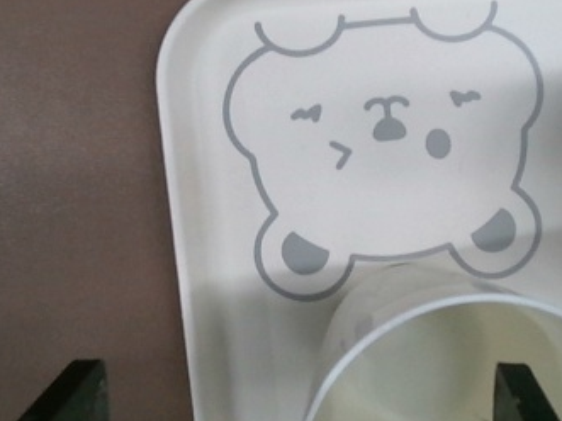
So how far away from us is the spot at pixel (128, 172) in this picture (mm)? 217 mm from the camera.
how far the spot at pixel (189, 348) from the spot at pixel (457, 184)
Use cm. Best guess: 10 cm.
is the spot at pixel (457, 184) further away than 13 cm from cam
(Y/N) Y
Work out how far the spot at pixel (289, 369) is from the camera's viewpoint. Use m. 0.22 m or so.
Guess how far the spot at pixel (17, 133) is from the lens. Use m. It's roughly 0.22 m from the lens.
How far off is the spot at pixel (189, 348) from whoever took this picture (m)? The spot at pixel (189, 348) sits about 0.21 m away.
